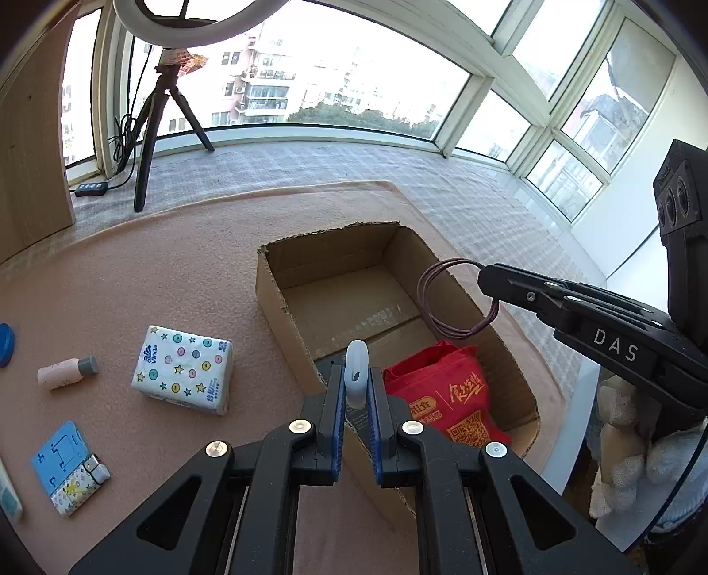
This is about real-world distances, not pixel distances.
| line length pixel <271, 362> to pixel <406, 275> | 7.0 inches |
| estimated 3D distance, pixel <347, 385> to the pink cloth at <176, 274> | 8.9 inches |
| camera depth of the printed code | 7.2 inches |
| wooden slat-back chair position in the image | wooden slat-back chair not visible |
